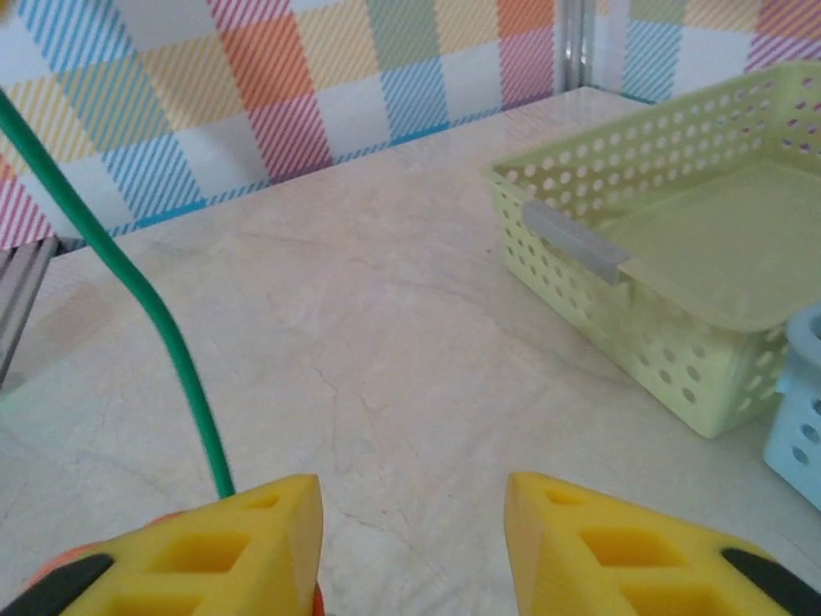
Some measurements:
fingers to the blue basket at [793, 445] forward along the gripper's axis (metres) ... 0.094
the yellow-green basket at [662, 225] distance from fingertips (metres) ... 0.371
sideways offset of the blue basket at [793, 445] from fingertips (metres; use signs: + is left) ... -0.160
